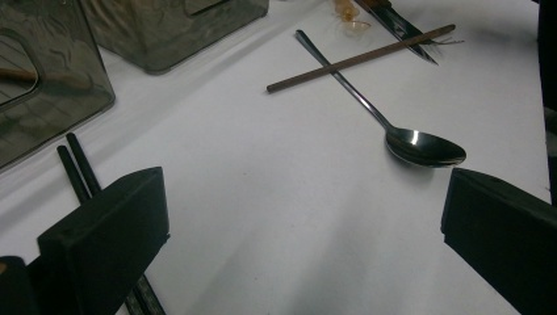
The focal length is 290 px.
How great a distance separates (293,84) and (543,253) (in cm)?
18.4

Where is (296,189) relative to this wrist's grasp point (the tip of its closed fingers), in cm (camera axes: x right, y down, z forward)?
(0.0, 1.1, 4.6)

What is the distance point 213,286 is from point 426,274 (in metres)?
0.101

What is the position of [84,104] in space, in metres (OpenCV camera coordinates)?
(-0.112, -0.031, 0.164)

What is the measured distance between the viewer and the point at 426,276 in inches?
5.43

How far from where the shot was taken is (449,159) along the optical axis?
162 millimetres

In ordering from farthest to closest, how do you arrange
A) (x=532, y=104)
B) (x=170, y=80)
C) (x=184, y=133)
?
(x=532, y=104) → (x=170, y=80) → (x=184, y=133)

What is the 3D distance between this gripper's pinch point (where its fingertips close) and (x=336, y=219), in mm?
50

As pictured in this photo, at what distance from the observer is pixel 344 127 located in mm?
197

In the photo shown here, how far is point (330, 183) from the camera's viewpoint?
16.6 cm

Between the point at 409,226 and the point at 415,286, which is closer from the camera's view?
the point at 415,286

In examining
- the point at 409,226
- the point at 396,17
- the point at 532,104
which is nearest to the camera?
the point at 409,226

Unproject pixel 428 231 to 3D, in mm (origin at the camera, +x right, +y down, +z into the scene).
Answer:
(82, 40, 154)

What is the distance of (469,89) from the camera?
250mm

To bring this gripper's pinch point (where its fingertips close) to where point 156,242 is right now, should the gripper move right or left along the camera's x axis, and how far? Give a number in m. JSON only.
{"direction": "left", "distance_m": 0.044}

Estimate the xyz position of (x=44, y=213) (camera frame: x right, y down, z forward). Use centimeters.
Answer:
(-11.0, 2.6, 13.3)

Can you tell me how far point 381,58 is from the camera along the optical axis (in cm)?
26.4

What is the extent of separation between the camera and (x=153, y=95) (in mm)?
193

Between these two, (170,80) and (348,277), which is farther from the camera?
(170,80)

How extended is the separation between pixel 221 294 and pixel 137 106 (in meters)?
0.130

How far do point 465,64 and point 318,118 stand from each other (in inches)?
7.28

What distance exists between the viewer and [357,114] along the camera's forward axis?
20.8cm

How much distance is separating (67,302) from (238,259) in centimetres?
8.3

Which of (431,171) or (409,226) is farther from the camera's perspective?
(431,171)

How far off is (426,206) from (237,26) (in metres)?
0.212

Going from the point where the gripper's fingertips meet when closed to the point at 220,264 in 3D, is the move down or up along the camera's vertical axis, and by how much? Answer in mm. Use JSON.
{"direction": "down", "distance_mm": 41}

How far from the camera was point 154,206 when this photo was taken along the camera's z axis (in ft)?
0.257
